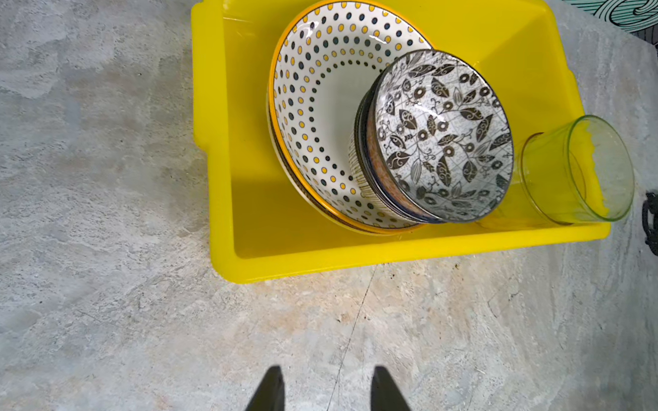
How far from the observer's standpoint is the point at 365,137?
0.23 meters

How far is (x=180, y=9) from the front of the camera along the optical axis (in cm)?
30.7

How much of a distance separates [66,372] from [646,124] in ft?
2.76

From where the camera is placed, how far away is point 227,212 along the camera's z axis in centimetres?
19.4

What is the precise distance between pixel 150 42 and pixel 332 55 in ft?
0.53

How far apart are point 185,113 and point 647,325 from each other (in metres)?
0.63

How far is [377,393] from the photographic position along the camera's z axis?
8.8cm

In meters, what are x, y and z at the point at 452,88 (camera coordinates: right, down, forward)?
(0.096, -0.086, 0.264)

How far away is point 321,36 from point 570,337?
429 millimetres

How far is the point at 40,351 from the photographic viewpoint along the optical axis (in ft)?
0.75

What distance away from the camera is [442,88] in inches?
10.45

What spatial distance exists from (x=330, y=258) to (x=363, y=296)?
0.412 feet

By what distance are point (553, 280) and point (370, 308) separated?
0.26m

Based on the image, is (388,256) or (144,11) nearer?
(388,256)

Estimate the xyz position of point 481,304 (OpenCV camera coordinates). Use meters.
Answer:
(0.164, 0.099, 0.375)

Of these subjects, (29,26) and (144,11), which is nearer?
(29,26)

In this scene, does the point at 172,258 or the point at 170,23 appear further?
the point at 170,23

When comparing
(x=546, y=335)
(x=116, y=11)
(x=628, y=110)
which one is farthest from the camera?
(x=628, y=110)

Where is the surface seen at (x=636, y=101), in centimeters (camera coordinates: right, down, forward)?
(53.5, -17.2, 58.9)

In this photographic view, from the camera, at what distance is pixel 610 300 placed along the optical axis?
0.46 meters

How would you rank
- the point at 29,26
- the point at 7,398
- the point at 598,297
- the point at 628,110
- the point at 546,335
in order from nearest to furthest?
the point at 7,398
the point at 29,26
the point at 546,335
the point at 598,297
the point at 628,110

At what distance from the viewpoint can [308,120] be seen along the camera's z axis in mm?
295

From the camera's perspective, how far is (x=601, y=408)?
1.355ft
